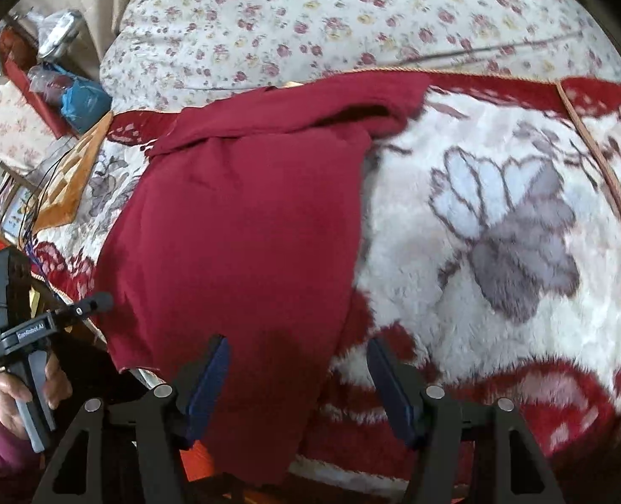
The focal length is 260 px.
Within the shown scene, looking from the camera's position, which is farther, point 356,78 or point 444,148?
point 356,78

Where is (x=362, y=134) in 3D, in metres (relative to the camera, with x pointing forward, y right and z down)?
(0.195, 0.043, -0.097)

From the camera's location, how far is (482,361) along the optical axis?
107 millimetres

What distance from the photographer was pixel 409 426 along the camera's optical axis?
0.060 m

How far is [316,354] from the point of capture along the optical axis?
0.134m

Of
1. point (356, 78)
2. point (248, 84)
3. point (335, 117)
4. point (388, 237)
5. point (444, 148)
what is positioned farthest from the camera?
point (248, 84)

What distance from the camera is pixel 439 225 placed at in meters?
0.150

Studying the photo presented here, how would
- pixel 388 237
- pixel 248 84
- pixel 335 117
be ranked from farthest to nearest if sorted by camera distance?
pixel 248 84 > pixel 335 117 > pixel 388 237

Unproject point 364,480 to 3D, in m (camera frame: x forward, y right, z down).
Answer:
(0.106, 0.034, 0.133)

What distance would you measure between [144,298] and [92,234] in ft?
1.056

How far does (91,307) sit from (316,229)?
8.72 inches

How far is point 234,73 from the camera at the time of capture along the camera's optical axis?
0.440 m

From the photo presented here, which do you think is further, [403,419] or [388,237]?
[388,237]

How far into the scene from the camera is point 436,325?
4.92 inches

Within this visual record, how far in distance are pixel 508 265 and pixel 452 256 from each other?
39 mm

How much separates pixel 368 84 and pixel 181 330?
11.54 inches

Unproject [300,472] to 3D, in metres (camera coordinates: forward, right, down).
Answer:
(0.120, -0.005, 0.138)

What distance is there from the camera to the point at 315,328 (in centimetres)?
13.7

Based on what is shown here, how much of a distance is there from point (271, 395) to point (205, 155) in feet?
0.818

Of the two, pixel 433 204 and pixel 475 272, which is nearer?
pixel 475 272

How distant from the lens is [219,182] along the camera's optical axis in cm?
21.8

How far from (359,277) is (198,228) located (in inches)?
4.86

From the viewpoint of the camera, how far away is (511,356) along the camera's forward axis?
0.099m
